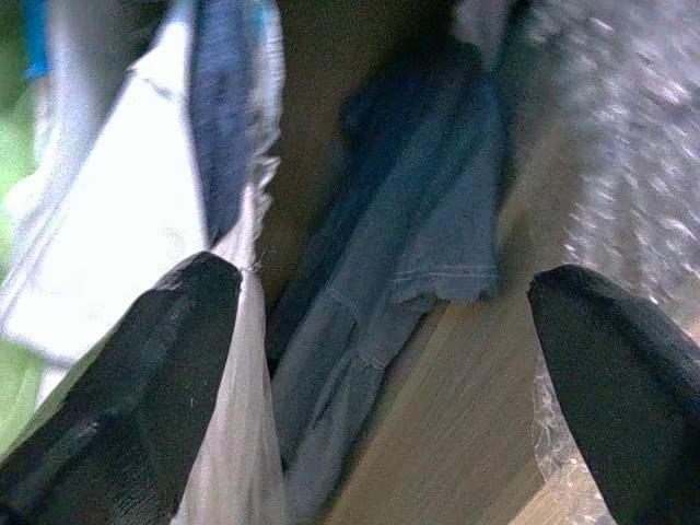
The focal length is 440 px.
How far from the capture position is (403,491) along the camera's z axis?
0.377 metres

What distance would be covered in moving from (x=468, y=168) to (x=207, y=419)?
26.2 centimetres

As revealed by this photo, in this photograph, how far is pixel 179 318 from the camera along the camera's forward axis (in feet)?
0.227

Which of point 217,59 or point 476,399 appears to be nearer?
point 217,59

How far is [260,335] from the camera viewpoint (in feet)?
1.268

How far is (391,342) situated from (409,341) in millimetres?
17

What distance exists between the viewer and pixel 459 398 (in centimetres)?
32.6

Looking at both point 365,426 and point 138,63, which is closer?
point 138,63

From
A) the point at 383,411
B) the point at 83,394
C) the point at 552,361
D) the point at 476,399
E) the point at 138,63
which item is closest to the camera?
the point at 83,394

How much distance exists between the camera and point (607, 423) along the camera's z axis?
76 millimetres

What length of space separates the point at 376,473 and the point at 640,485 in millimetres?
404

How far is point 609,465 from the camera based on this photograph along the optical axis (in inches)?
2.96

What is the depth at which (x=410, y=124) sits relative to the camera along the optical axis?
391 millimetres

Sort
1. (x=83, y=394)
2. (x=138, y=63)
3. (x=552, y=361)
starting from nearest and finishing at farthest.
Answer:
(x=83, y=394) < (x=552, y=361) < (x=138, y=63)

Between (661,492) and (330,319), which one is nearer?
(661,492)

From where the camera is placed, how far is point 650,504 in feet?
0.218

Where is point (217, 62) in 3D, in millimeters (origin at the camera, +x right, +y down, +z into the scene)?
(-67, -99, 224)

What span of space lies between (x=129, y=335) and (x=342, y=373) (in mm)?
400

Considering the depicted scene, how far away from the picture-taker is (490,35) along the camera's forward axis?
1.044ft

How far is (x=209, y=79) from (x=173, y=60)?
22 millimetres

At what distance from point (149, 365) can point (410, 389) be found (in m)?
0.364

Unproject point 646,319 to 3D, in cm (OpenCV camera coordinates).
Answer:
(4.8, 1.0, 7.1)

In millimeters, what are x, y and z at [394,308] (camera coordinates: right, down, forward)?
(38, 45, 381)
